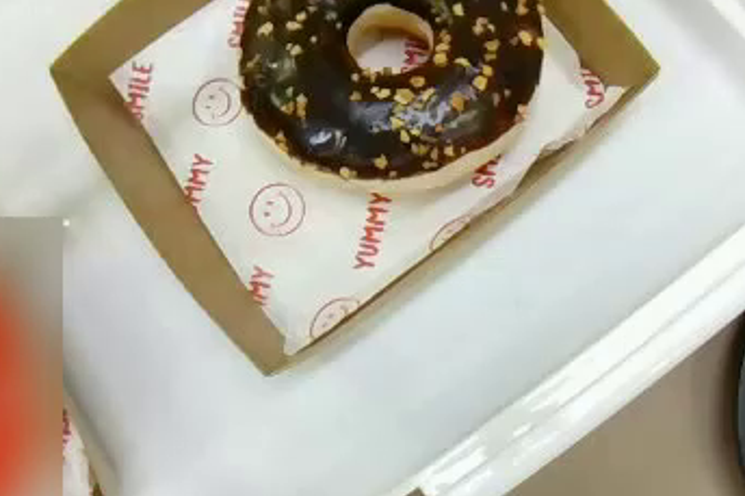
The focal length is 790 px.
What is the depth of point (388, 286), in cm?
21.9
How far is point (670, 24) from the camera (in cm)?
22.7
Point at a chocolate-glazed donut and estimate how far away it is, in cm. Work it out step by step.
Position in the image: (386, 131)
Edge pixels: (243, 53), (540, 53)
Apparent size = 540 - 243 = 297 px
Physical size: about 8.7 cm
Distance from the camera = focal length * physical size / apparent size = 790 * 8.7 / 297 = 23.1 cm
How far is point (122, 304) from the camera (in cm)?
25.9
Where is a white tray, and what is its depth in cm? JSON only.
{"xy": [713, 185], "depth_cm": 22.1}
